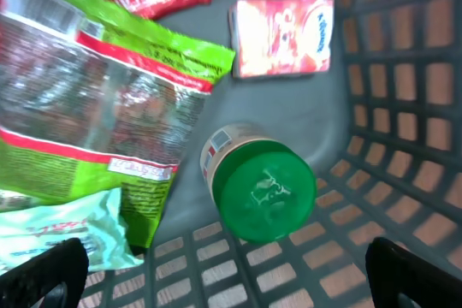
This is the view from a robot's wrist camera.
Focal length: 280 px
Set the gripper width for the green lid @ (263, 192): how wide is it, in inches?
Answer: I'd put it at 2.5 in.
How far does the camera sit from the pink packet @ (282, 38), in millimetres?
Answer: About 208 mm from the camera.
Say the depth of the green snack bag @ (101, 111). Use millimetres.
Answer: Roughly 178 mm.
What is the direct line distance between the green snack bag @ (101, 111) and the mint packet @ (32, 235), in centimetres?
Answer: Around 11.0 cm.
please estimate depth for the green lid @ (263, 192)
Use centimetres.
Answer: The green lid @ (263, 192) sits about 17.3 cm away.
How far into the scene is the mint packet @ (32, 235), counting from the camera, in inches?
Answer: Estimated at 7.9 in.
